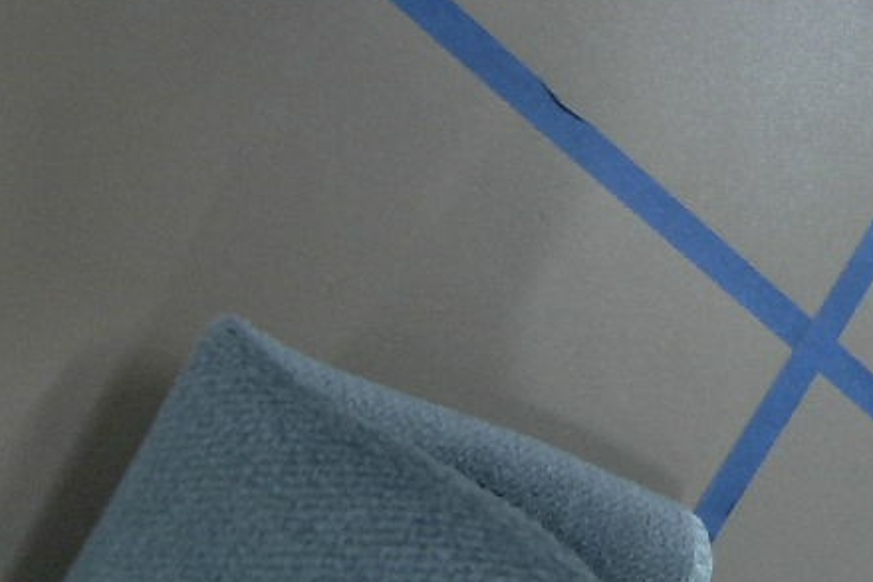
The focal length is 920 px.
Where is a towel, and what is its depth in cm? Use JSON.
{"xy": [316, 533], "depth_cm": 17.1}
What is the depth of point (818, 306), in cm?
25.3
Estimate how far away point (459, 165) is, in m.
0.22
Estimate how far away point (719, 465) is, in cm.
24.1
